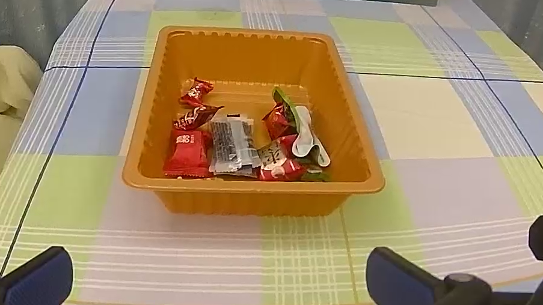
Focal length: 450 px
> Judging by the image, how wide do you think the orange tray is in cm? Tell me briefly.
Approximately 21.6 cm.
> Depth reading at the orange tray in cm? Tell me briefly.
Estimated at 55.8 cm.
